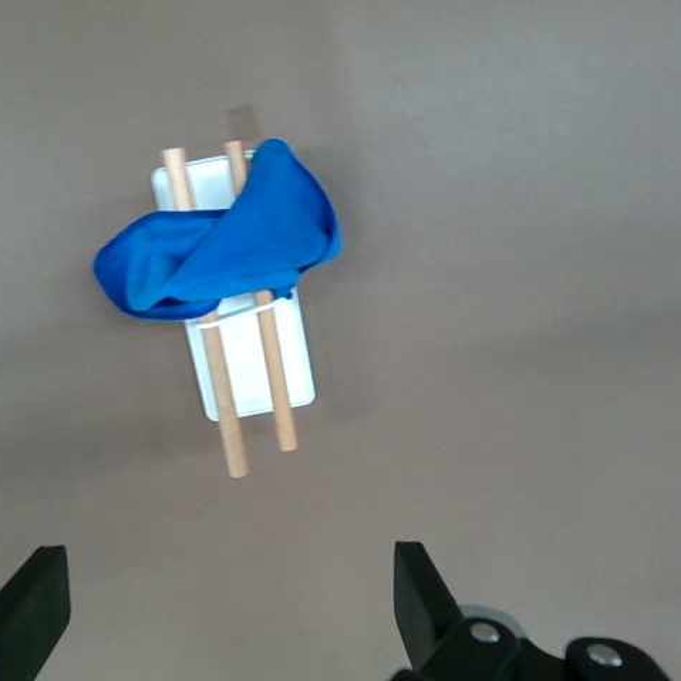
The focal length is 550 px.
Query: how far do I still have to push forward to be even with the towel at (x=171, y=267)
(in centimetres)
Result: 18.9 centimetres.
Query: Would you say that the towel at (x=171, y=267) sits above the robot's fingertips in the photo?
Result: Yes.
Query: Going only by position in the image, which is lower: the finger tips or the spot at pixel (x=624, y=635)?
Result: The spot at pixel (x=624, y=635).
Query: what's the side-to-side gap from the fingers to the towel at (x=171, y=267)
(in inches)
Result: Left 2.0 inches.
